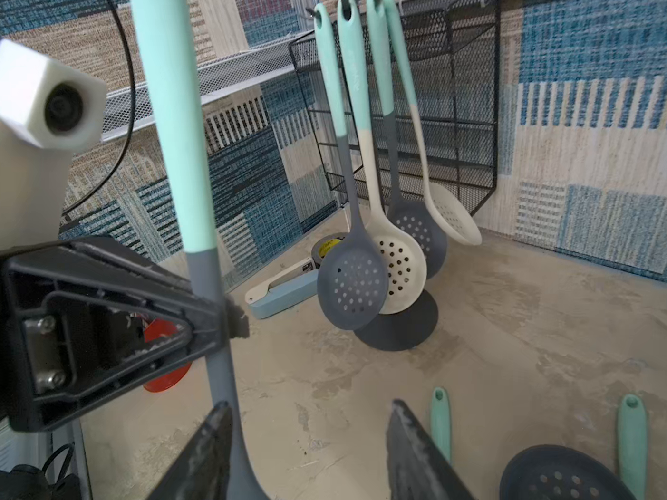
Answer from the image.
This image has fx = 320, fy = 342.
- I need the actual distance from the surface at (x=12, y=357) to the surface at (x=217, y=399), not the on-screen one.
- 7.8 centimetres
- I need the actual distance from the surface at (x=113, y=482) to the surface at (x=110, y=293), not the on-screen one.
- 45.7 centimetres
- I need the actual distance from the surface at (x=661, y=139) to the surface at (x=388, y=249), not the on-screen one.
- 36.8 centimetres
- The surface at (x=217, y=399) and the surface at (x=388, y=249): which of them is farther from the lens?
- the surface at (x=388, y=249)
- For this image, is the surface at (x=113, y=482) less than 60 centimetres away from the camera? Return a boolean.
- true
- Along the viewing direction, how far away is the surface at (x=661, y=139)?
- 43.4 centimetres
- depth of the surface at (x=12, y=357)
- 11.3 centimetres
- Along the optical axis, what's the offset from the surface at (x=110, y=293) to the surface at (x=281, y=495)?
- 25.0 centimetres
